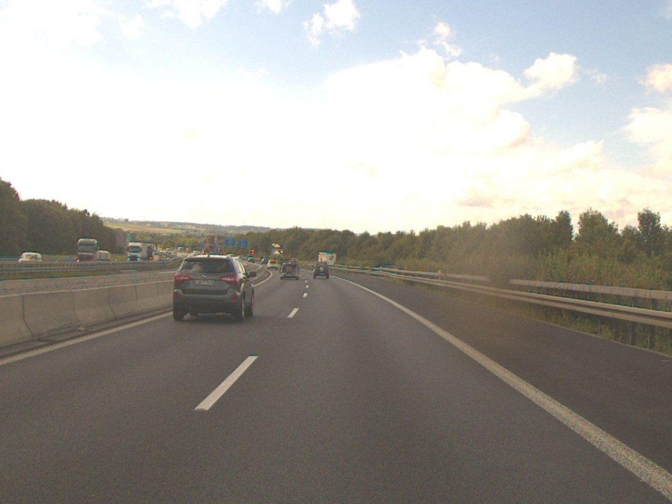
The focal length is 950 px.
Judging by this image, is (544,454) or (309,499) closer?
(309,499)

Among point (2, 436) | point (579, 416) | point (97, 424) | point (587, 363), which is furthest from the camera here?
point (587, 363)

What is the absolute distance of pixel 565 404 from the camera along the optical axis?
10.7 m

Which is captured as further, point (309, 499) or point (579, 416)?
point (579, 416)

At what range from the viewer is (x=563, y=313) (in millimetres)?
29958

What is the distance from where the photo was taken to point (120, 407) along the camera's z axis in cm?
1045

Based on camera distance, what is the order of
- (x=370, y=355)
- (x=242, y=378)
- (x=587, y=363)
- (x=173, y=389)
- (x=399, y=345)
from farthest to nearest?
(x=399, y=345) → (x=370, y=355) → (x=587, y=363) → (x=242, y=378) → (x=173, y=389)

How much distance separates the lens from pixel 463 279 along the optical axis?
51739 mm

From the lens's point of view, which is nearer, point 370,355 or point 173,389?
point 173,389

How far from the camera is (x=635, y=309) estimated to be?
21.1 m

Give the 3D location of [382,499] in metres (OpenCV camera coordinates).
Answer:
(0.31, 1.59, 6.37)

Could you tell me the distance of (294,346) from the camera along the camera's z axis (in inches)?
719

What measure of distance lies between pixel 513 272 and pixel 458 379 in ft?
82.7

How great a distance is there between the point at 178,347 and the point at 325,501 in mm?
11808

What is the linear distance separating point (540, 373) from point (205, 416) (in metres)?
6.02

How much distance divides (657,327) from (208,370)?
11.5 meters

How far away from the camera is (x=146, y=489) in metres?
6.56

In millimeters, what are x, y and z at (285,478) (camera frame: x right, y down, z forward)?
(-369, 1596, 7016)

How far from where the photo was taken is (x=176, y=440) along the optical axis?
333 inches

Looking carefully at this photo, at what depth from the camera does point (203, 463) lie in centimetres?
743

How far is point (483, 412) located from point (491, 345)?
8787 millimetres

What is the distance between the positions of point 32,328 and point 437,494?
1411 centimetres

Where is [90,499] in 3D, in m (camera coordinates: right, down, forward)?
(-1.61, 1.55, 6.30)
